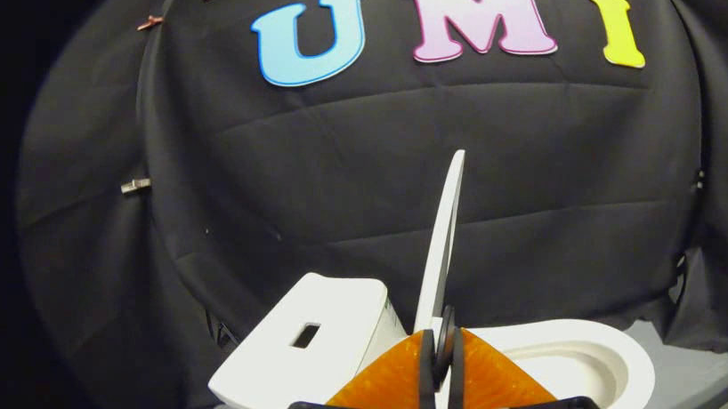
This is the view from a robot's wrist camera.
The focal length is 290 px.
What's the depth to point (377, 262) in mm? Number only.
745

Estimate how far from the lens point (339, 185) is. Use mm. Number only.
713

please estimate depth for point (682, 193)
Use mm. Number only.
491

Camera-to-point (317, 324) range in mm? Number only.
413

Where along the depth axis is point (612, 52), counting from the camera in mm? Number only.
458

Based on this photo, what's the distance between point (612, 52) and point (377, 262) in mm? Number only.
934

